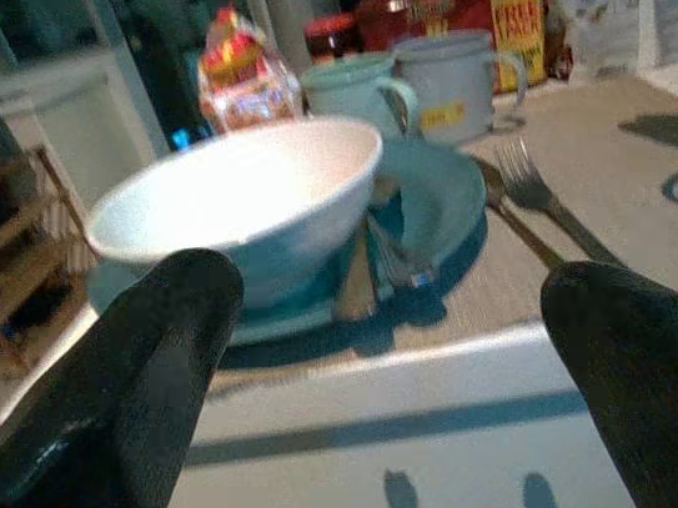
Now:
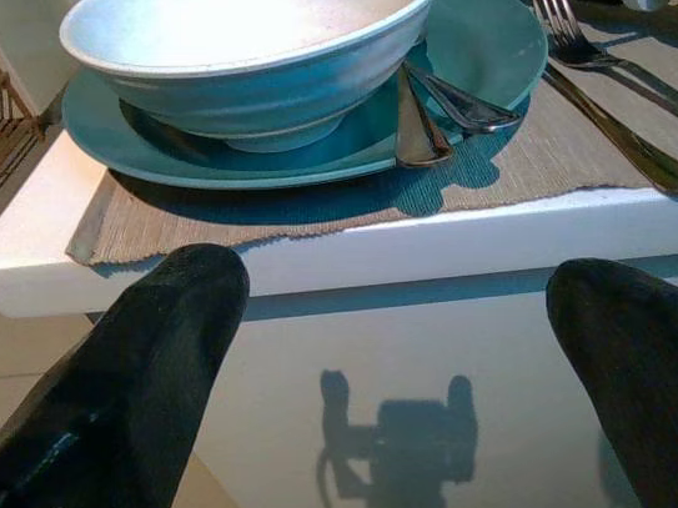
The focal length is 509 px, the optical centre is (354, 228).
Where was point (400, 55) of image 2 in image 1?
[348, 222]
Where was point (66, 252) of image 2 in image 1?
hidden
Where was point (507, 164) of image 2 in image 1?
[455, 302]
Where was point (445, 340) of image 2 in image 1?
[435, 473]
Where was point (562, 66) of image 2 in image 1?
[518, 208]
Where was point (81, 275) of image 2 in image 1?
hidden
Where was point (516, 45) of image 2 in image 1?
[463, 199]
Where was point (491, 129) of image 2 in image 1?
[414, 282]
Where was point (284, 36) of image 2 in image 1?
[275, 205]
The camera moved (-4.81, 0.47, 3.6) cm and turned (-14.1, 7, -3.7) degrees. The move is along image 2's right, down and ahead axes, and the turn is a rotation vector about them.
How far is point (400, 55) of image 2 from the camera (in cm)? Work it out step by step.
Same point in image 1: (348, 222)
Lens distortion: small
Without the rotation = (348, 222) rotated by (14.1, -7, 3.7) degrees = (288, 91)
Disparity in x = 288 − 400 = -112 px
Pixels from centre = 288 − 354 = -66 px
Depth = (focal length × move right − pixels from centre × move ahead) ÷ disparity = (509 × (-4.81) − (-66) × 3.6) ÷ (-112) = (-2448.29 − (-237.6)) ÷ (-112) = -2210.69 ÷ (-112) = 19.7 cm
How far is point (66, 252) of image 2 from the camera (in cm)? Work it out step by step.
Same point in image 1: hidden, so can't triangulate
Depth by eye ≈ 20.2 cm
